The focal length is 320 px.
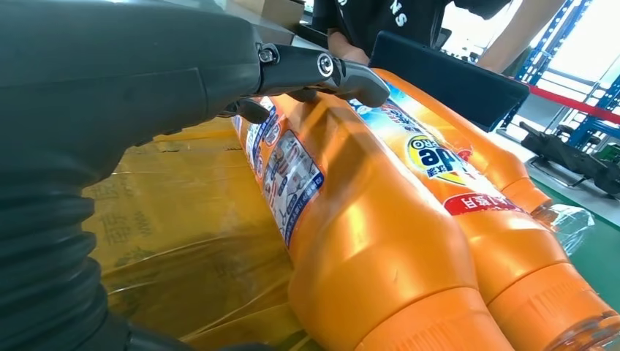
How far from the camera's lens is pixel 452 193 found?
178mm

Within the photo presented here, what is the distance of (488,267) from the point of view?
0.499 feet

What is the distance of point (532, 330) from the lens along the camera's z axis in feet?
0.443

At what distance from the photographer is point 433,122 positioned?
29.9 centimetres

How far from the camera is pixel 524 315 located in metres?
0.138

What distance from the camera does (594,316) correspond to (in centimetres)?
13.3

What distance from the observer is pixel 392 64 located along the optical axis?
0.482 metres

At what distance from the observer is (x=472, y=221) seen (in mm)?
164

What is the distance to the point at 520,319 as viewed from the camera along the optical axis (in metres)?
0.139
